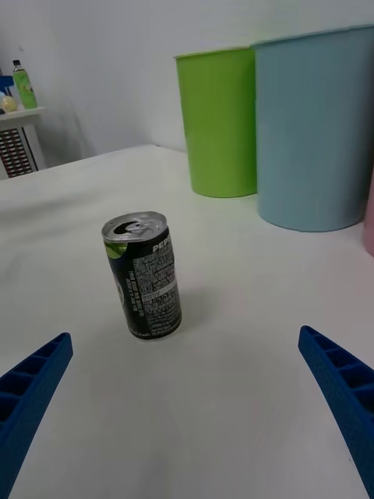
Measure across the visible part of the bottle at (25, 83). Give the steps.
Real size ≈ 7.2 cm
Edge pixels: (16, 87), (30, 82)
Apparent size = √((30 − 16)² + (87 − 82)²) = 15 px
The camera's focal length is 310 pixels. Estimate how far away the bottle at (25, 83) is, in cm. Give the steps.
Distance from the camera = focal length × real size ÷ apparent size = 310 × 7.2 ÷ 15 = 148.8 cm
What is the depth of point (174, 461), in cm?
18.6
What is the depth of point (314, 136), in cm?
34.0
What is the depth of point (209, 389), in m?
0.225
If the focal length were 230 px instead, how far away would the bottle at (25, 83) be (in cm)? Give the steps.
Distance from the camera = focal length × real size ÷ apparent size = 230 × 7.2 ÷ 15 = 110.4 cm
